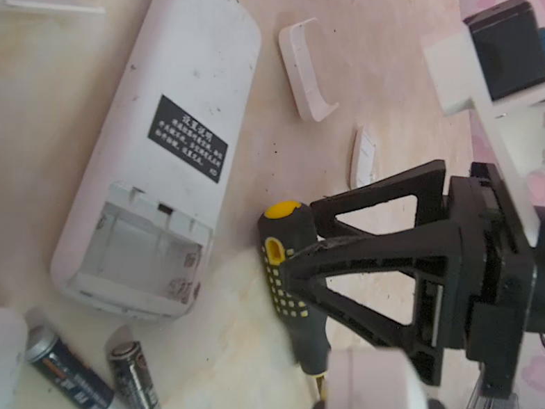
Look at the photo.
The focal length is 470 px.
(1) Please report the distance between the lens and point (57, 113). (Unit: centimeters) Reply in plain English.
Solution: The z-distance from the camera to point (57, 113) is 17.1 cm.
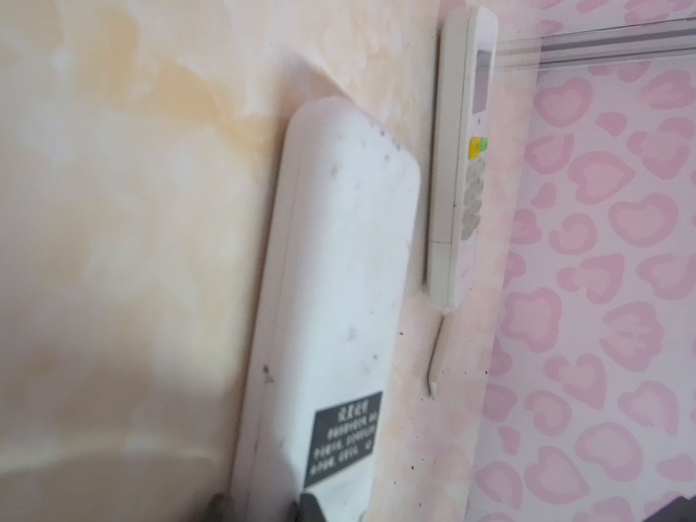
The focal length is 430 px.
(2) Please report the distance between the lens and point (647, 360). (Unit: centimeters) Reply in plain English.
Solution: The z-distance from the camera to point (647, 360) is 67.9 cm.
